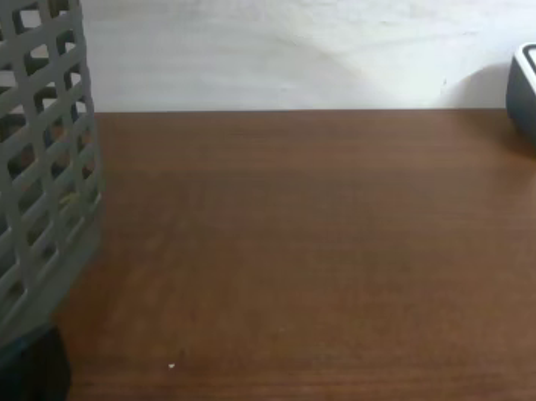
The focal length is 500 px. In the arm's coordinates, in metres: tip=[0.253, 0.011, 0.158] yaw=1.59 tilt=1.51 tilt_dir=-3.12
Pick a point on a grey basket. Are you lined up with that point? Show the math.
Grey basket: pixel (3, 190)
Spot straight below the gripper: below the picture
Error right in the picture: about -0.160 m
Error up in the picture: about 0.148 m
Picture right, in the arm's axes = (cos(yaw), sin(yaw)) = (cos(1.59), sin(1.59)) = (-0.019, 1.000)
Picture up, in the arm's axes = (-sin(yaw), cos(yaw)) = (-1.000, -0.019)
Move = error right * picture right + error up * picture up = -0.160 * (-0.019, 1.000) + 0.148 * (-1.000, -0.019) = (-0.145, -0.163) m
Target = tip + move = (0.253, 0.011) + (-0.145, -0.163) = (0.108, -0.152) m
Length of the move = sqrt((-0.145)^2 + (-0.163)^2) = 0.218 m
Lined up (within 0.02 m)? 0.218 >= 0.02, so no
